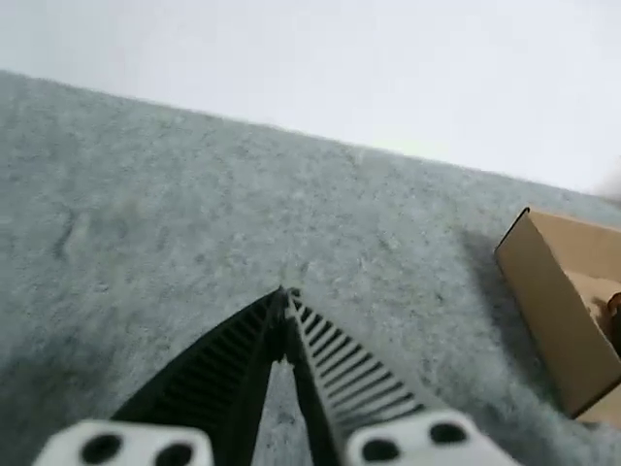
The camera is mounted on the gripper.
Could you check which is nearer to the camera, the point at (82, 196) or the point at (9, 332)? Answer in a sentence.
Between the point at (82, 196) and the point at (9, 332), the one closer to the camera is the point at (9, 332).
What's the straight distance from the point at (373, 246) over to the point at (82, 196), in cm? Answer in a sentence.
The point at (373, 246) and the point at (82, 196) sit about 20.7 centimetres from each other.
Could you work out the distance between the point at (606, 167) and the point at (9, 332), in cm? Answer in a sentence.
As the crow flies, the point at (606, 167) to the point at (9, 332) is 57.2 centimetres.
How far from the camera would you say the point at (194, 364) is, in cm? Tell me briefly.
The depth at the point at (194, 364) is 9.7 centimetres.
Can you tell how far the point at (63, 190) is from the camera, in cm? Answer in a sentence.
The point at (63, 190) appears at a camera distance of 29.5 centimetres.
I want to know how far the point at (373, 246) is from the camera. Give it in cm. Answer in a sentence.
The estimated depth of the point at (373, 246) from the camera is 33.2 centimetres.
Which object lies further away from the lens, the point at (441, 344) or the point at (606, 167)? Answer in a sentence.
Of the two, the point at (441, 344) and the point at (606, 167), the farther is the point at (606, 167).
